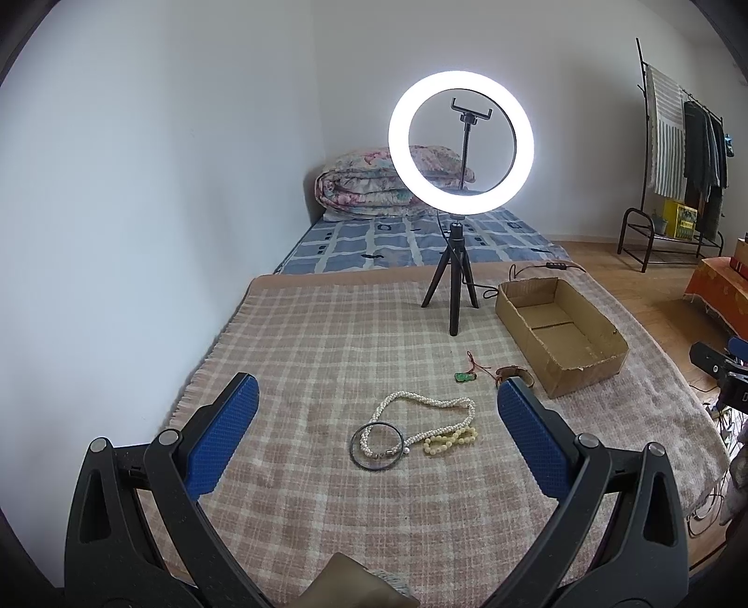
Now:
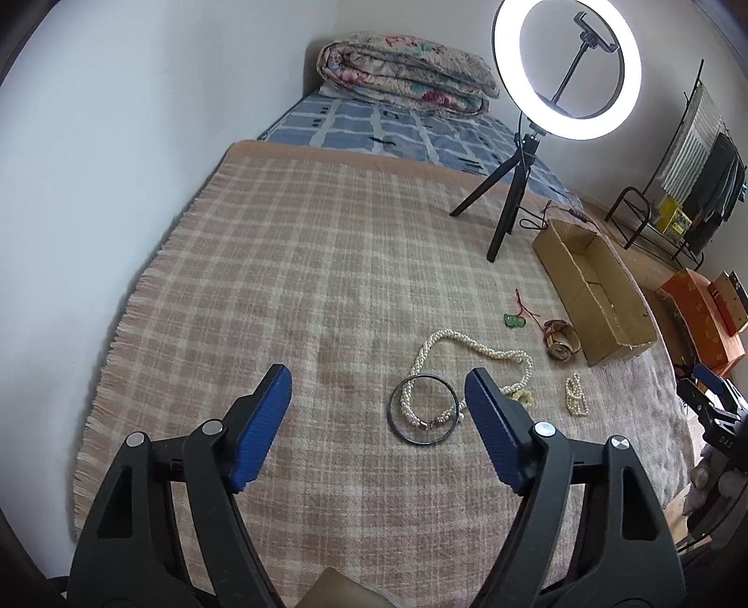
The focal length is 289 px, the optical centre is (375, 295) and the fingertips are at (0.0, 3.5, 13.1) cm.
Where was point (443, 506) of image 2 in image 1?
[389, 514]
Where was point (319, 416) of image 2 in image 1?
[303, 451]
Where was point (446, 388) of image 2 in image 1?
[396, 432]
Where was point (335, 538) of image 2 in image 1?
[303, 527]
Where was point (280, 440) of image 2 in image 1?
[276, 465]
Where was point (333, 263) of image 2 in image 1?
[322, 358]
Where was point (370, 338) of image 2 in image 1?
[343, 403]
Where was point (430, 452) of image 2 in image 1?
[380, 475]
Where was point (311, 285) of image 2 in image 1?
[305, 374]
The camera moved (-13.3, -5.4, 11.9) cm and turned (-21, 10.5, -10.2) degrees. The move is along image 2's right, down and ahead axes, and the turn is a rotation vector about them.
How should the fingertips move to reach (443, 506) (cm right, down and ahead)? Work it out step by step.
In image 1: (389, 514)
Lens distortion: too large to triangulate
Depth by eye: about 20.0 cm
Right of the camera: about 6.0 cm
Down from the camera: about 18.7 cm
From the fingertips = (right, down, depth) - fingertips = (6.0, 18.7, 20.0) - (0.0, 3.5, 13.1) = (6.0, 15.2, 6.9) cm
Between the fingers? no
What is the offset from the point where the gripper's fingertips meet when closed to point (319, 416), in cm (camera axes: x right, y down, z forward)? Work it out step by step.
In image 1: (303, 451)
Lens distortion: too large to triangulate
Depth by eye: about 23.6 cm
Right of the camera: about -5.0 cm
Down from the camera: about 10.6 cm
From the fingertips = (right, down, depth) - fingertips = (-5.0, 10.6, 23.6) - (0.0, 3.5, 13.1) = (-5.0, 7.1, 10.5) cm
Between the fingers? no
